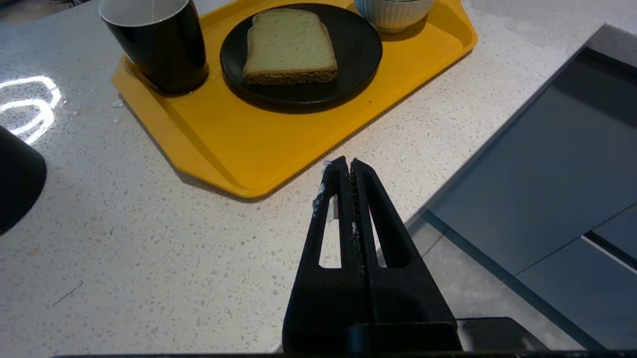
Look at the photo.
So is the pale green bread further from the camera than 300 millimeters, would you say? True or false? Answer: true
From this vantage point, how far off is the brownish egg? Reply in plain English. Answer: There isn't a brownish egg in this view.
